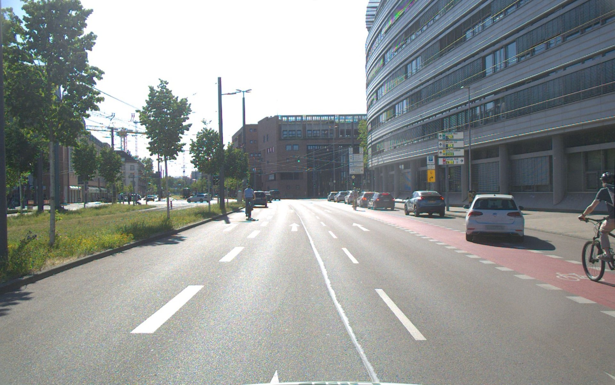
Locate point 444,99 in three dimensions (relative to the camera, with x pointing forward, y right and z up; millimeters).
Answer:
(44262, 11283, 7309)

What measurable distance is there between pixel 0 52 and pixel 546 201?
29.8 meters

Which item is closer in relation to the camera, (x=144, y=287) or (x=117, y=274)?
(x=144, y=287)

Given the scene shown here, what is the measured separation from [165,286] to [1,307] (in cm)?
235

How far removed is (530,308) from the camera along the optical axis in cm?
699

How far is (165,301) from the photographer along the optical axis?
7368 millimetres

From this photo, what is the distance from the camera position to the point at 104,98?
1280cm

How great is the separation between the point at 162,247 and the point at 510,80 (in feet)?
89.7

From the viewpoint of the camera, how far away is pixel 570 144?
30328 mm

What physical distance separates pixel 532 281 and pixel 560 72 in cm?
2364

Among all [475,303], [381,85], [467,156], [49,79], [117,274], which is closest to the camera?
[475,303]

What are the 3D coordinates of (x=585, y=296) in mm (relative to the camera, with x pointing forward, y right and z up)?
(7759, 4089, -1526)

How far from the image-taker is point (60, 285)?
8484 millimetres

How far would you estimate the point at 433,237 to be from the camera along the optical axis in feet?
56.1

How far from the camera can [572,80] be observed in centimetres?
2808

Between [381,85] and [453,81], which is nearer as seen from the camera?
[453,81]

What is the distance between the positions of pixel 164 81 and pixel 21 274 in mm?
16000

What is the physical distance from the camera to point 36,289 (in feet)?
26.9

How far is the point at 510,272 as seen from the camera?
10048 mm

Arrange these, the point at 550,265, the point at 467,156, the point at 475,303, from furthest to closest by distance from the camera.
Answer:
1. the point at 467,156
2. the point at 550,265
3. the point at 475,303

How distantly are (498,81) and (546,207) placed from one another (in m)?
9.20

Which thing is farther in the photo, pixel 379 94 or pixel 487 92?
pixel 379 94

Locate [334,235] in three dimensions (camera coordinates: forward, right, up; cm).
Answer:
(1802, 77, -153)
